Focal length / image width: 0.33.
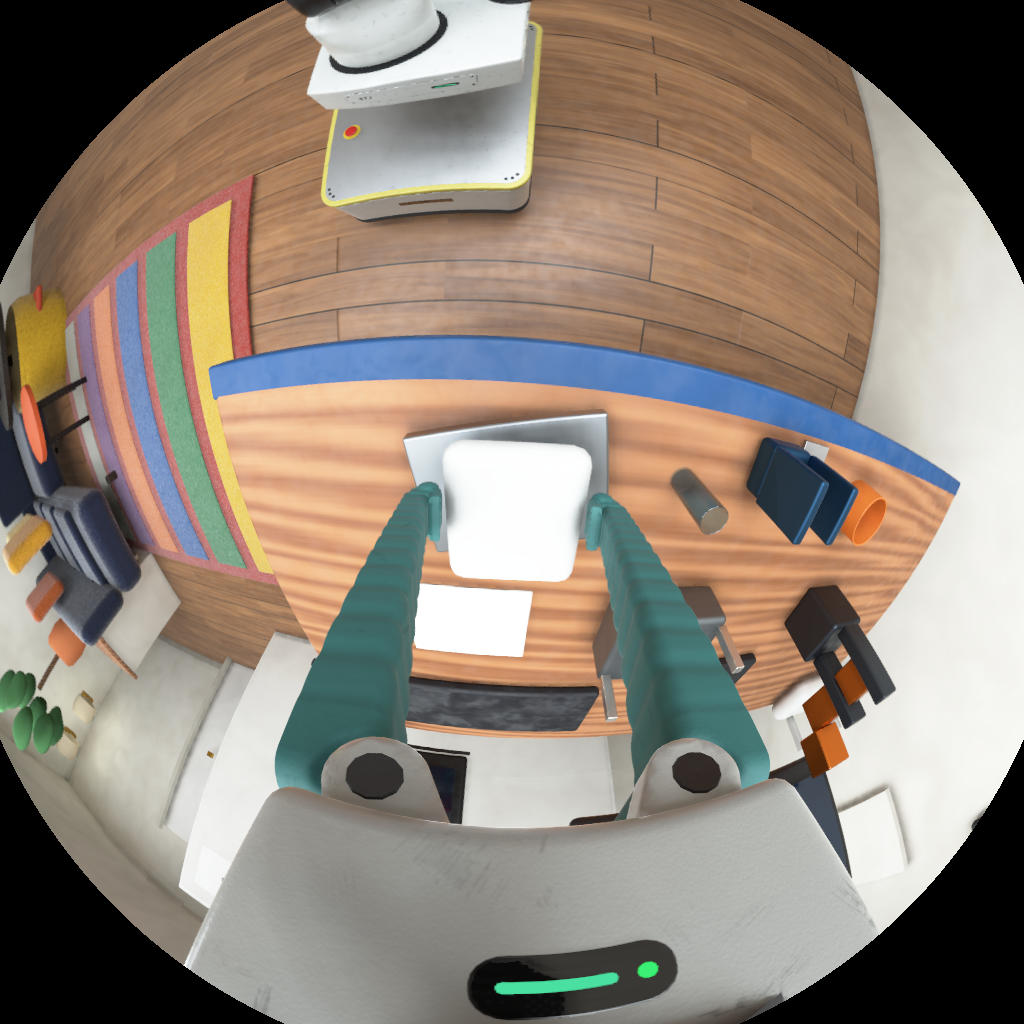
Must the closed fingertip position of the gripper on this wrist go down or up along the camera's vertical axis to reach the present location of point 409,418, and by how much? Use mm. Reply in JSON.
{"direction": "up", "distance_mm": 105}

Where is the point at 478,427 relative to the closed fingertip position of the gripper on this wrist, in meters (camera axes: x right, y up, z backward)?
(-0.036, 0.088, -0.034)

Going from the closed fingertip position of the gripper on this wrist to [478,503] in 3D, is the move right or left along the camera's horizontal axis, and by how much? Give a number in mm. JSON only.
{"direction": "left", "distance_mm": 31}

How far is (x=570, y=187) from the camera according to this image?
66.4 centimetres

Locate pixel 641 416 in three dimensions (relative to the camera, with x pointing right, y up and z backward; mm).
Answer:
(143, 105, -343)

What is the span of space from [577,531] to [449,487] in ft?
0.405

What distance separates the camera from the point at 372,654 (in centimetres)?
7.5

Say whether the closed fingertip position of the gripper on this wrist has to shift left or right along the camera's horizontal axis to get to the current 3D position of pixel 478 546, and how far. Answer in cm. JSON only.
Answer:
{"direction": "left", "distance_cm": 3.4}

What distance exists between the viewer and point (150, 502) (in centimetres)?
128.2

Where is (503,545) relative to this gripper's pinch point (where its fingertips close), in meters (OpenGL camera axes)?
(-0.010, -0.030, -0.011)

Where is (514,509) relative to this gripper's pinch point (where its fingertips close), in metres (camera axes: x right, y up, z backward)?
(0.000, 0.004, 0.011)

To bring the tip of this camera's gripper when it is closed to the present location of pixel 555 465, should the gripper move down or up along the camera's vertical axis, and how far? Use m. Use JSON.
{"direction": "up", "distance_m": 0.039}

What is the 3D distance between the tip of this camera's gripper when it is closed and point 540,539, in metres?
0.034

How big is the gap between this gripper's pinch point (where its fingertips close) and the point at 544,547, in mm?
44

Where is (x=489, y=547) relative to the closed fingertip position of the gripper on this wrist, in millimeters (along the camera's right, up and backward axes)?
(-23, -32, -13)

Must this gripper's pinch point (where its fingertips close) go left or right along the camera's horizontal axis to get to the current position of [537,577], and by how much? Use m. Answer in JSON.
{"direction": "right", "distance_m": 0.024}

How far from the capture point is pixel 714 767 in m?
0.039

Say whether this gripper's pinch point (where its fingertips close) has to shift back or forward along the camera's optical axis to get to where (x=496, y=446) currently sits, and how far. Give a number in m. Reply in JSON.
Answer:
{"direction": "back", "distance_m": 0.030}

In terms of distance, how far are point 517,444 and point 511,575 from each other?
13.4cm

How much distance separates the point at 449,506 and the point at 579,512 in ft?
0.380
